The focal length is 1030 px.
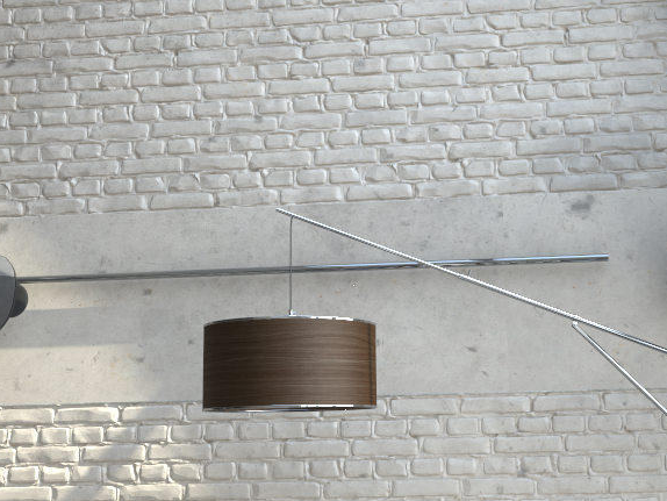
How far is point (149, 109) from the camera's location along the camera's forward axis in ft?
14.5

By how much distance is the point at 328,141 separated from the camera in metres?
4.24

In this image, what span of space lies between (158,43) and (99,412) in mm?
1552

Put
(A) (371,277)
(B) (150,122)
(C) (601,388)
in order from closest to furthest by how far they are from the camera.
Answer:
(C) (601,388)
(A) (371,277)
(B) (150,122)

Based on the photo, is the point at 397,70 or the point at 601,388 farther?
the point at 397,70

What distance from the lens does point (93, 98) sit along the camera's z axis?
4.47m

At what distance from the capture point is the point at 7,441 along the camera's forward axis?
14.0ft

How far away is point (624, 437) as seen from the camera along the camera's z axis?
3.80 meters

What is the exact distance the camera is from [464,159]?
162 inches

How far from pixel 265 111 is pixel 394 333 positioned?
42.3 inches

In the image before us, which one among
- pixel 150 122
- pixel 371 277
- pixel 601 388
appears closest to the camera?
pixel 601 388

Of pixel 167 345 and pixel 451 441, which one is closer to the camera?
pixel 451 441

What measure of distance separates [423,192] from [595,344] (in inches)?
40.5

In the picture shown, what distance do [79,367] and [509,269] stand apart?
1.78 m

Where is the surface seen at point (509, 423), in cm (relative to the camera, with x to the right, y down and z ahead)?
(67, 66, 389)

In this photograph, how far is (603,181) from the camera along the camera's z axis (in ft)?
13.0

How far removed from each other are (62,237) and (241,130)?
862 mm

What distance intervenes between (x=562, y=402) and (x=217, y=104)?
73.5 inches

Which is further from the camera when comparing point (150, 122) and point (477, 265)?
point (150, 122)

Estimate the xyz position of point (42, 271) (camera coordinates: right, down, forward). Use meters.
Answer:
(-1.19, 0.09, 4.37)

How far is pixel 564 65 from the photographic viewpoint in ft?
13.4

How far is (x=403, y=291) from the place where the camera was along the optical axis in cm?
406

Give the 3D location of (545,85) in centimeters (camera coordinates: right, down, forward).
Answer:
(85, -67, 409)
